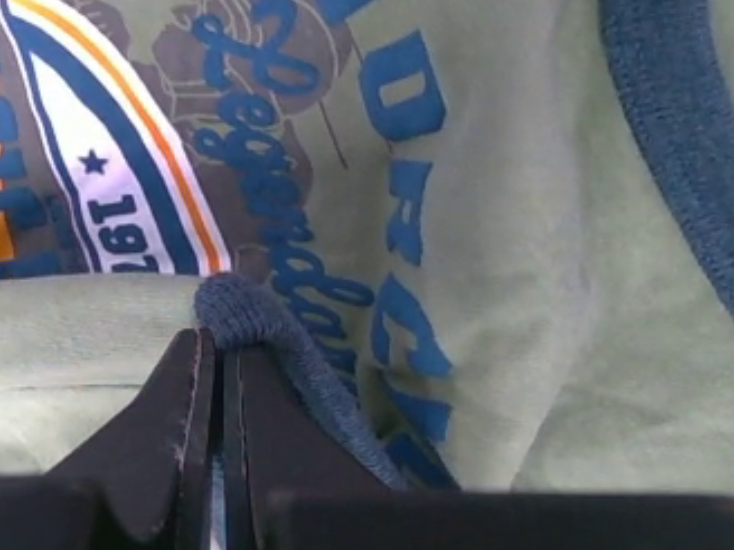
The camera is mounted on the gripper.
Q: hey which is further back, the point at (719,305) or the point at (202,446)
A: The point at (719,305).
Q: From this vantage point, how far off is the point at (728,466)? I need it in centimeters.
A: 17.7 cm.
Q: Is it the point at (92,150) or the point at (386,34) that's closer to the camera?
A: The point at (386,34).
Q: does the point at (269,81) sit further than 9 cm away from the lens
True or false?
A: True.
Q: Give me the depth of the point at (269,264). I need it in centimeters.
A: 21.2 cm.
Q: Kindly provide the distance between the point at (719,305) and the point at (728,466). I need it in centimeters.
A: 3.1 cm.
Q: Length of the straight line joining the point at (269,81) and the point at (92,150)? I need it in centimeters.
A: 5.1 cm.
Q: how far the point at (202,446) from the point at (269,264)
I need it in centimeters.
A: 11.9 cm.
